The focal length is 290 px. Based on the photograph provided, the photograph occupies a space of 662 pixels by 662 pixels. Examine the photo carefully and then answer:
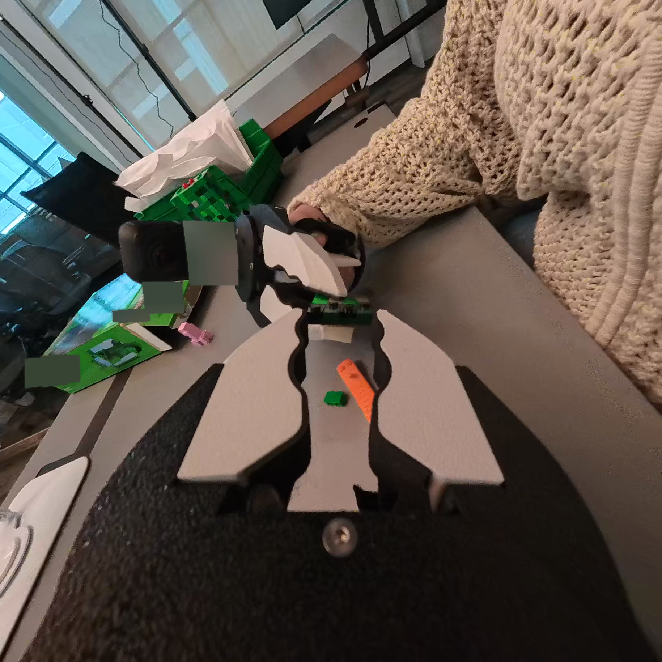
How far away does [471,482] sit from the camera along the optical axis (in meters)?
0.06

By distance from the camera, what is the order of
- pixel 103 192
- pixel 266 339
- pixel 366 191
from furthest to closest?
1. pixel 103 192
2. pixel 366 191
3. pixel 266 339

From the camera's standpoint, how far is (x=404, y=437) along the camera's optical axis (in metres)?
0.07

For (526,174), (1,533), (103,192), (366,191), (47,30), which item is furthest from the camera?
(47,30)

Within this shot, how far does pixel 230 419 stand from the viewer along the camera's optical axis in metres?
0.07

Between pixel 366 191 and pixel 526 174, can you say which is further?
pixel 366 191

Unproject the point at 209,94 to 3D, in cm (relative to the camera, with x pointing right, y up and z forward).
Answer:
(-139.1, 271.2, 341.3)

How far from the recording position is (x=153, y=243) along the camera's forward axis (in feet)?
0.69

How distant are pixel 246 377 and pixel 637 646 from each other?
0.09 metres

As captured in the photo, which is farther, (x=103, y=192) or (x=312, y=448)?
(x=103, y=192)

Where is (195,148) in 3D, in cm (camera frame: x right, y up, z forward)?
(-24.8, 33.4, 54.6)

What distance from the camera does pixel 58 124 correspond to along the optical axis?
3265mm

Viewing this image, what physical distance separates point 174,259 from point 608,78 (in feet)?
0.86

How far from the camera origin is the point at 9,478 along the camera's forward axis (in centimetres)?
212.1

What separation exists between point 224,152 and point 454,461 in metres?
0.66

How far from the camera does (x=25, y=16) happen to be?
287.2cm

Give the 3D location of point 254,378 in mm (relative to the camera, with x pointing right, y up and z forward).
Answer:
(-23, -15, 88)

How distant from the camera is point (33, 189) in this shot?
3.636 feet

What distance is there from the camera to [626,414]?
0.15 metres

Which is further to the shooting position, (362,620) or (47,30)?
(47,30)

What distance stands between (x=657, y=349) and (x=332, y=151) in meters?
0.67

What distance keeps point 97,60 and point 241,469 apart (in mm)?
4892

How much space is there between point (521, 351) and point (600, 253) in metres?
0.07
